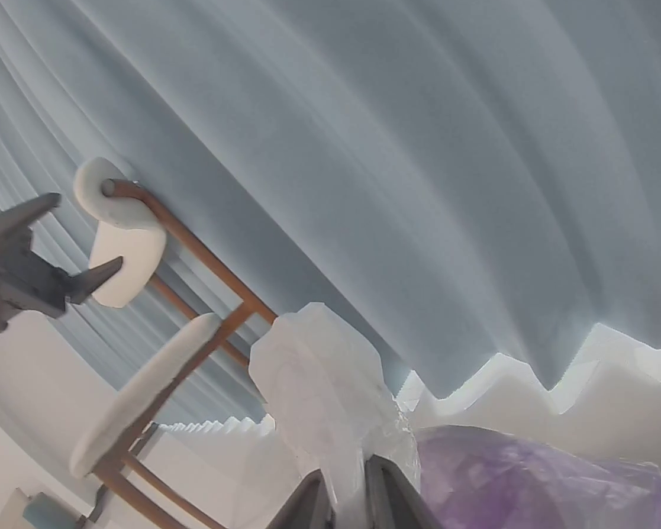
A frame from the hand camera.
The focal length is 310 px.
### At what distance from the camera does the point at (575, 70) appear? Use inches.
7.6

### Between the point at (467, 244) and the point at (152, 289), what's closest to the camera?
point at (467, 244)

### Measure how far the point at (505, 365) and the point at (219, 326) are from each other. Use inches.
21.5

